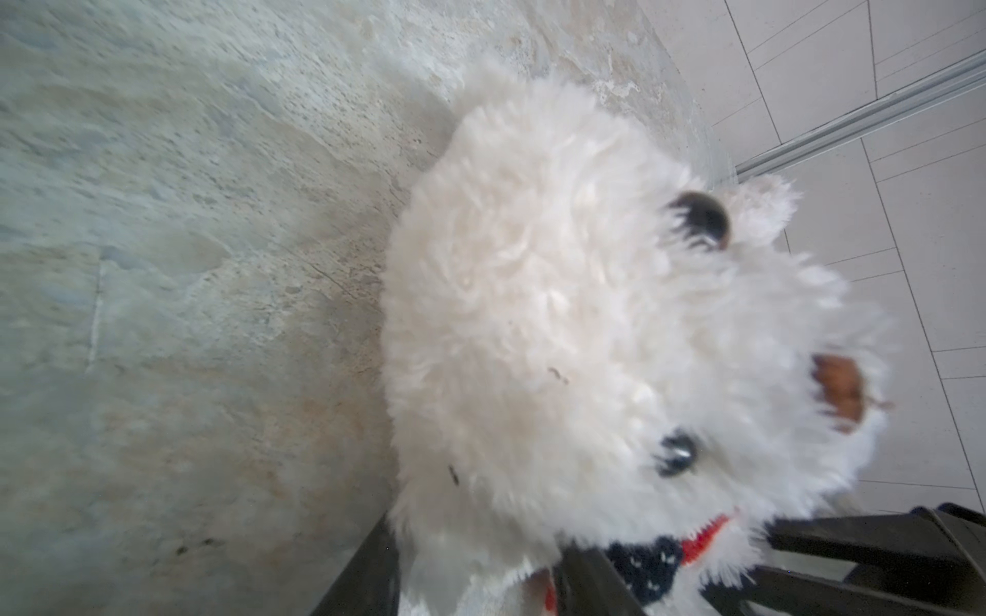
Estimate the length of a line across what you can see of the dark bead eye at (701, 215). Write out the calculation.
Physical span ≈ 1.5 cm
Endpoints: (689, 192), (720, 249)
Span in pixels = √((720 - 689)² + (249 - 192)²) = 65 px
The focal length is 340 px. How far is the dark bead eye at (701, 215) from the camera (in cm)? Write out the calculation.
Distance from the camera = focal length · physical span / span in pixels = 340 · 1.5 / 65 = 7.8 cm
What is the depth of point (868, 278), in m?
0.570
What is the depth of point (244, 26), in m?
0.110
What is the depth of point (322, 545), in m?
0.096
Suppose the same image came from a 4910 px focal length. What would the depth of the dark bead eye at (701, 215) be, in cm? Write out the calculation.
Distance from the camera = focal length · physical span / span in pixels = 4910 · 1.5 / 65 = 113.3 cm
